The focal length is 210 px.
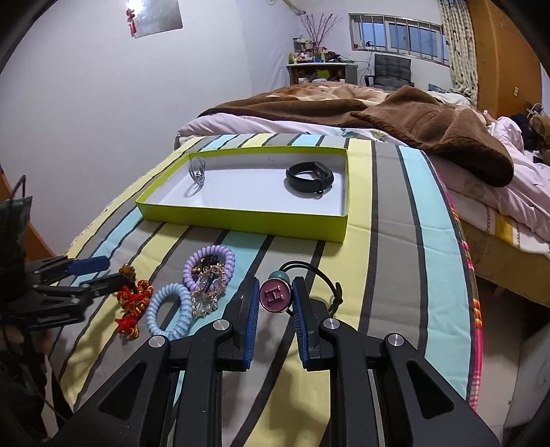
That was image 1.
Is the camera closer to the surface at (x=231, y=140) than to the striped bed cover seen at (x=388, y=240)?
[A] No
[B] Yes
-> A
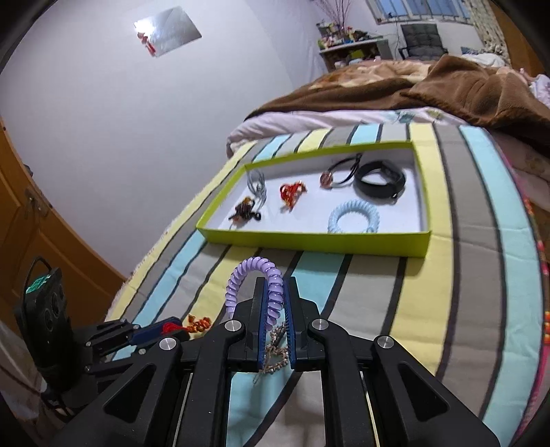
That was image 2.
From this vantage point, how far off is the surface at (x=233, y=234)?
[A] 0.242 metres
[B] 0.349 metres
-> A
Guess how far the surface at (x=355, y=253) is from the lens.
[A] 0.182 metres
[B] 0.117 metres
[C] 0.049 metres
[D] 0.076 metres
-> A
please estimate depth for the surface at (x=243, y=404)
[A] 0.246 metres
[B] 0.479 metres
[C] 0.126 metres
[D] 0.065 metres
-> C
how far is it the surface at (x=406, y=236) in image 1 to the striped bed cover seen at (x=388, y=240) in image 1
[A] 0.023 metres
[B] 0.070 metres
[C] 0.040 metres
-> A
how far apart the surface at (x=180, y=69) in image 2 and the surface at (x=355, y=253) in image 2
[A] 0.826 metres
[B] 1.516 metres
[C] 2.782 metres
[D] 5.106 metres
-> B
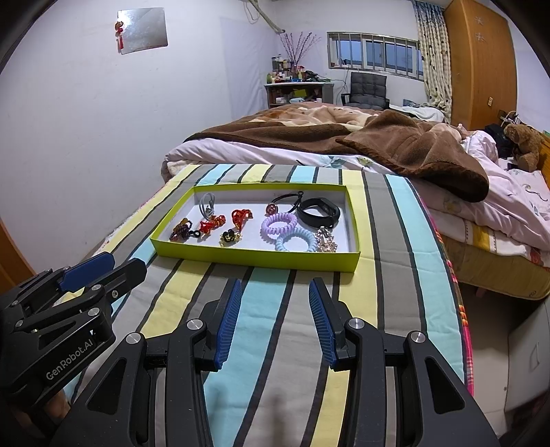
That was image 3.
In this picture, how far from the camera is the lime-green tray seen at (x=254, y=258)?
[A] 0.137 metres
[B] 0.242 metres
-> B
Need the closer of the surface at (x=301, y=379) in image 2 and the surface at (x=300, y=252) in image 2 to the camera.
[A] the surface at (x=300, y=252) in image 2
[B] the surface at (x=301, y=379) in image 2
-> B
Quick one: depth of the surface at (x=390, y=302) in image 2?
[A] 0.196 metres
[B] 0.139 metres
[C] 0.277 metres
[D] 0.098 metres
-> B
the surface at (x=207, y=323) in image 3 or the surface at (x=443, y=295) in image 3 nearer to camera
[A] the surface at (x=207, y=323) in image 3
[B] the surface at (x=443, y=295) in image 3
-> A
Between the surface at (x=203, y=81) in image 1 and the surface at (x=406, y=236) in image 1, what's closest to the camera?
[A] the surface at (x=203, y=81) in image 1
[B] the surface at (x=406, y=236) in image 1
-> B
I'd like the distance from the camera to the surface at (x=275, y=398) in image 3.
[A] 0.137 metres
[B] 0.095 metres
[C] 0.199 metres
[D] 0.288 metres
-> A
